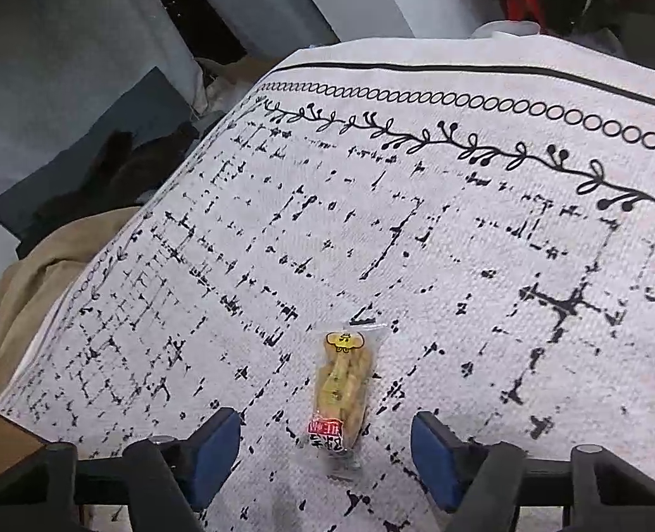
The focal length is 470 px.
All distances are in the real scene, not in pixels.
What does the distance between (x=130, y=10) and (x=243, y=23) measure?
57.6 cm

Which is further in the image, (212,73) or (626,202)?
(212,73)

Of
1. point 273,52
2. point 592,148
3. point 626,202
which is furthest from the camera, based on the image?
point 273,52

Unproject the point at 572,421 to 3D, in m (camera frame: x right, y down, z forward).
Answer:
(0.084, 0.052, 0.139)

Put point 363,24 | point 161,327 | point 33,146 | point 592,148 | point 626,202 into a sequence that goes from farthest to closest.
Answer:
point 33,146 > point 363,24 > point 161,327 > point 592,148 > point 626,202

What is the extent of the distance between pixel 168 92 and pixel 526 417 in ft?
6.093

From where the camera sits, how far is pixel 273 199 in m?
0.318

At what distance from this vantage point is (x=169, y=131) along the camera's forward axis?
169.0 cm

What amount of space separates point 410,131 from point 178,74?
1.741 metres

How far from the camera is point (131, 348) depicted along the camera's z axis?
0.316 meters

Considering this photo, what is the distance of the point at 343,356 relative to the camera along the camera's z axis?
0.602ft

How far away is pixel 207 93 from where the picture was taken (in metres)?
1.812

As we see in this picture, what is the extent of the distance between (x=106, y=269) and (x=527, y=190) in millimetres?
357

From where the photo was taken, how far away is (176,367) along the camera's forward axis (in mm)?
268

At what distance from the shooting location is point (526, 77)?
0.233 m

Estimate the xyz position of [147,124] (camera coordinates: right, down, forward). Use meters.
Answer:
(-0.687, -0.552, 1.663)

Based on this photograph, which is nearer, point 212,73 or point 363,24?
point 363,24

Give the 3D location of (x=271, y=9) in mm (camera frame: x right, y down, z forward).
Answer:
(-150, -709, 1155)

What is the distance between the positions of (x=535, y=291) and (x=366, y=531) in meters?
0.113

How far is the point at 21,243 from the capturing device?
4.795 ft

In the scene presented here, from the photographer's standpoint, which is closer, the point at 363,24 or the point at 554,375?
the point at 554,375

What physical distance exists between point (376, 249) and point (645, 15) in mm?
565

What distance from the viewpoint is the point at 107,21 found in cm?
149.1
